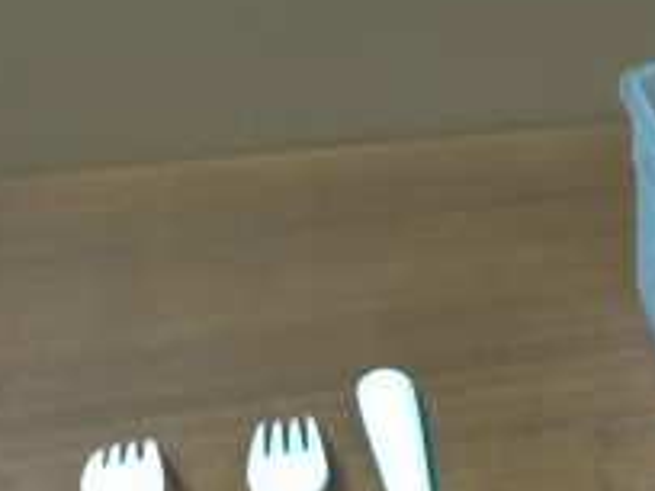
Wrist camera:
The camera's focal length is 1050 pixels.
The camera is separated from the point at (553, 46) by 606 mm.
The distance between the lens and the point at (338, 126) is 632 mm.
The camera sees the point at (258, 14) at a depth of 598 mm.
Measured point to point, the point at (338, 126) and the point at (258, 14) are 82 mm apart.
